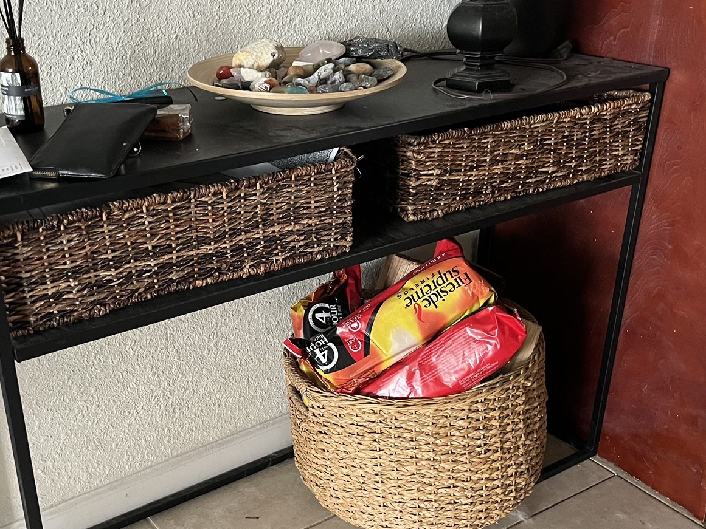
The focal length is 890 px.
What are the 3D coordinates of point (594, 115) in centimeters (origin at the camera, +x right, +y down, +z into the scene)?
(42, -26, 158)

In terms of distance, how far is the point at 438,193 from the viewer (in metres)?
1.43

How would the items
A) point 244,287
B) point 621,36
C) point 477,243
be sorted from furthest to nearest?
point 477,243 → point 621,36 → point 244,287

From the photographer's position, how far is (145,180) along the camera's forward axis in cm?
111

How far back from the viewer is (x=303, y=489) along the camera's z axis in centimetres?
187

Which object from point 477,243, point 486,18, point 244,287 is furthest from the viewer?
point 477,243

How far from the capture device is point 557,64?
1.72 m

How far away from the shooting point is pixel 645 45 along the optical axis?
1.71 metres

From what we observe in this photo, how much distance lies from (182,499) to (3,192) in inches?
38.0

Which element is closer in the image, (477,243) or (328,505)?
(328,505)

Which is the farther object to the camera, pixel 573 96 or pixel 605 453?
pixel 605 453

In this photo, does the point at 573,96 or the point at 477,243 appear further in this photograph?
the point at 477,243

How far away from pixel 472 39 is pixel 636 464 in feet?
3.28

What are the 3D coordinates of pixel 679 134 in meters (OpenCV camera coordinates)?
(0.60, -0.24, 1.69)

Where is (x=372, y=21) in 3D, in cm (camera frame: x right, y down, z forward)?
(4, -47, 175)

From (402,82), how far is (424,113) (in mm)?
229

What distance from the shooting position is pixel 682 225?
173 cm

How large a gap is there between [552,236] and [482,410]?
565mm

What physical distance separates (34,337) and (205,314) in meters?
0.63

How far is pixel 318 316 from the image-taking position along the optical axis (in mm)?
1625

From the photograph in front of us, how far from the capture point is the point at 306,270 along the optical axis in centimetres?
130

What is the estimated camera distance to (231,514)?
1781mm

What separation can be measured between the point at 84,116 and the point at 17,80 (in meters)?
0.11
